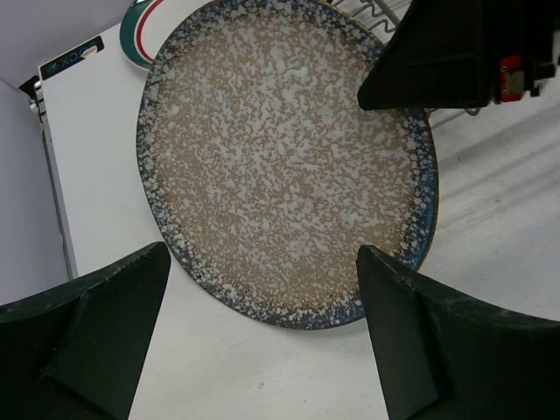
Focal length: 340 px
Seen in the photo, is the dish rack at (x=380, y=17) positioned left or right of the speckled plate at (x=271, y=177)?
right
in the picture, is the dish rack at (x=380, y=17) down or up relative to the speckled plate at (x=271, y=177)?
up
